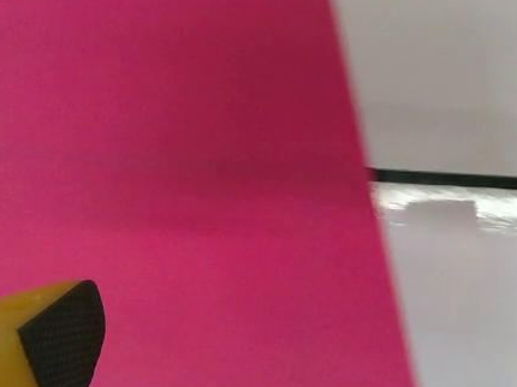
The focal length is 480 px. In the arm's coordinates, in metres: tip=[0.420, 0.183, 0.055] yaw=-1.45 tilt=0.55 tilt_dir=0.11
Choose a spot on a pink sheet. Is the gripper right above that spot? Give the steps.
Pink sheet: at (142, 131)
Going straight down, the gripper lands at: (321, 259)
Gap right in the image ≈ -0.052 m
Gap up in the image ≈ 0.038 m
Image right, in the arm's axes = (cos(yaw), sin(yaw)) = (cos(-1.45), sin(-1.45)) = (0.121, -0.993)
Image up, in the arm's axes = (-sin(yaw), cos(yaw)) = (0.993, 0.121)
Move = gap right * image right + gap up * image up = -0.052 * (0.121, -0.993) + 0.038 * (0.993, 0.121) = (0.031, 0.056) m
Target = tip + move = (0.420, 0.183) + (0.031, 0.056) = (0.451, 0.239) m
Distance to move = sqrt(0.031^2 + 0.056^2) = 0.064 m
Lined up (within 0.02 m)? 0.064 >= 0.02, so no
